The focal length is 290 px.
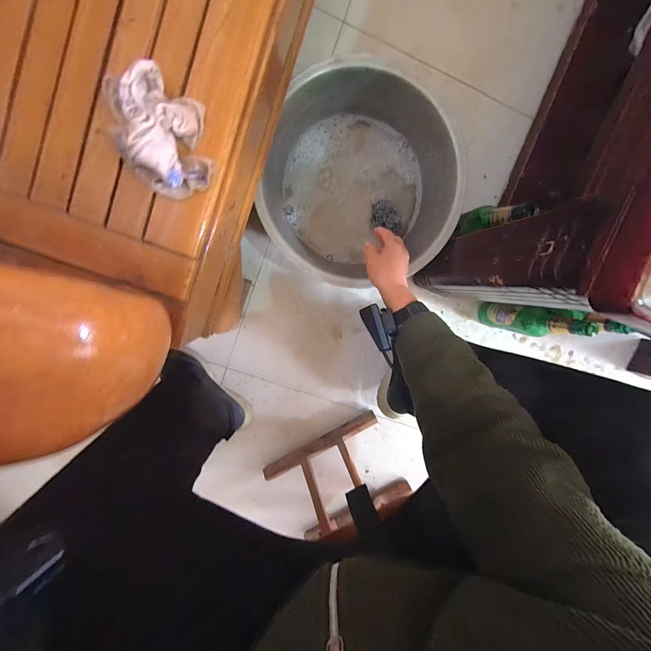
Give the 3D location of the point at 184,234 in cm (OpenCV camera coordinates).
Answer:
(-16.4, -10.6, 34.0)

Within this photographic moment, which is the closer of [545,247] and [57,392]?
[57,392]

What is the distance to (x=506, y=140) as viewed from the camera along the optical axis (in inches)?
26.66

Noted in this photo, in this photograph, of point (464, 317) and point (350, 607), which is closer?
point (350, 607)

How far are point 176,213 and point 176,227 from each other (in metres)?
0.016

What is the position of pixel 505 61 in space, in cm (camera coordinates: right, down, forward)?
(42.3, -62.2, 68.6)

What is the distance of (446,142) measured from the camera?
0.578 metres

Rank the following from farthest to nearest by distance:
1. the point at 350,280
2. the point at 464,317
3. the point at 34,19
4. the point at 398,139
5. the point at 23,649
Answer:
the point at 464,317
the point at 398,139
the point at 350,280
the point at 34,19
the point at 23,649

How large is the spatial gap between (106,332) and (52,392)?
0.041 m

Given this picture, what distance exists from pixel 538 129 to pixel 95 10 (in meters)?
0.717

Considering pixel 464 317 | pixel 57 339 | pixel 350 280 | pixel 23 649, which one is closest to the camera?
pixel 57 339

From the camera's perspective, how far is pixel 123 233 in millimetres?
331

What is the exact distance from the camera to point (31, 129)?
31.4 cm

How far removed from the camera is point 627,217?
0.828 feet

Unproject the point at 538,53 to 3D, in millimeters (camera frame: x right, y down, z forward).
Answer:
(485, -619, 664)

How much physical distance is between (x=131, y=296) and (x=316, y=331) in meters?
0.541

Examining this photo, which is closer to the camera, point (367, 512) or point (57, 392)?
point (57, 392)

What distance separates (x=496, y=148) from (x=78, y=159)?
80.0 centimetres

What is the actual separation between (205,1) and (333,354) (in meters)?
0.624

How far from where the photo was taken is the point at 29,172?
31.8 centimetres

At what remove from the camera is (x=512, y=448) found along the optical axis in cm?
28.1

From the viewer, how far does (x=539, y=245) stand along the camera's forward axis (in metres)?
0.356

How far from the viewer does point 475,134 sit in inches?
26.83
